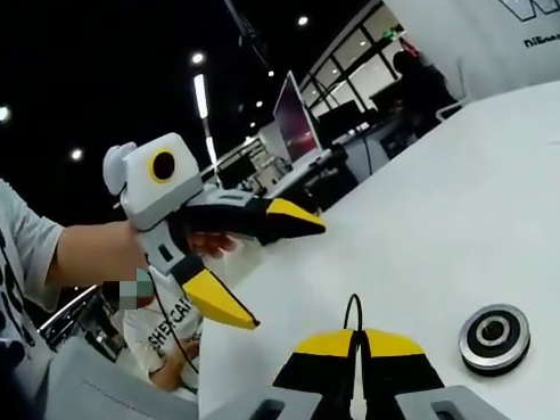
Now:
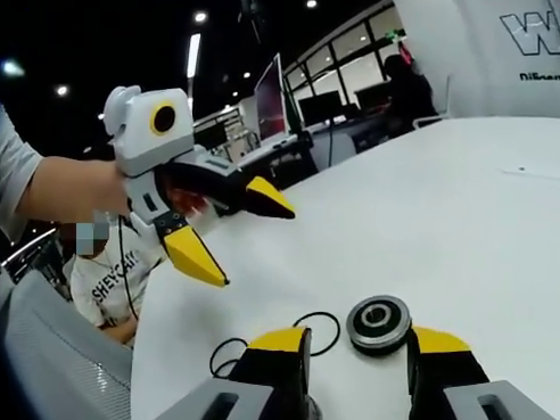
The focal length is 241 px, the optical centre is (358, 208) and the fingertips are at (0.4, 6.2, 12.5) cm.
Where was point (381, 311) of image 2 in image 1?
[499, 325]
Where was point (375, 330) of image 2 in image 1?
[494, 349]
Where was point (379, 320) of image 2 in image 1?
[498, 336]
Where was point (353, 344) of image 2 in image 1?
[468, 366]
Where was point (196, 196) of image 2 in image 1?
[219, 235]
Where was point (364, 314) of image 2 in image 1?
[479, 330]
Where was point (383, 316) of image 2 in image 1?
[501, 332]
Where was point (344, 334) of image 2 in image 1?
[455, 355]
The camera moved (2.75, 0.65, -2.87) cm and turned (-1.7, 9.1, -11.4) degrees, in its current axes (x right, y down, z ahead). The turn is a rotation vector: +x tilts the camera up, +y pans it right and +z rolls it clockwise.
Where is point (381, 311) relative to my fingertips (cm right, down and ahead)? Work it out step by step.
Match in image 1: (499, 325)
Lens distortion: too large to triangulate
Depth by eye: about 14.6 cm
Right of the camera: about 1.5 cm
Down from the camera: about 6.7 cm
Offset = (right, down, depth) - fingertips = (1.5, 6.7, 14.6) - (0.4, 6.2, 12.5) = (1.1, 0.5, 2.1) cm
Between the fingers? no
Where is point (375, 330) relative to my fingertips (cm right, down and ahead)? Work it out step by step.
Match in image 1: (494, 349)
Lens distortion: too large to triangulate
Depth by eye: about 13.6 cm
Right of the camera: about 1.0 cm
Down from the camera: about 7.6 cm
Offset = (right, down, depth) - fingertips = (1.0, 7.6, 13.6) - (0.4, 6.2, 12.5) = (0.6, 1.4, 1.1) cm
Between the fingers? maybe
